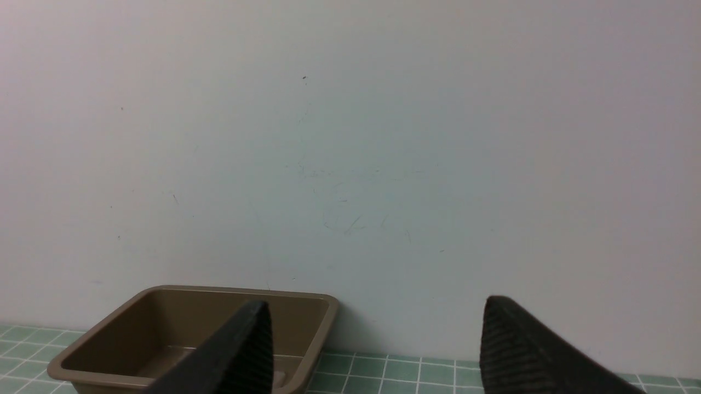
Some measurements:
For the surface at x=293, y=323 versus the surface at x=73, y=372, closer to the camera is the surface at x=73, y=372.
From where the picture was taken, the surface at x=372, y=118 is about 62.3cm away.
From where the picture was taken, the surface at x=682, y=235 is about 59.9cm away.
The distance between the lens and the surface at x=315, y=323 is 70.5cm.
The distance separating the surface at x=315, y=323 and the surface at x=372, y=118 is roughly 30.0cm.
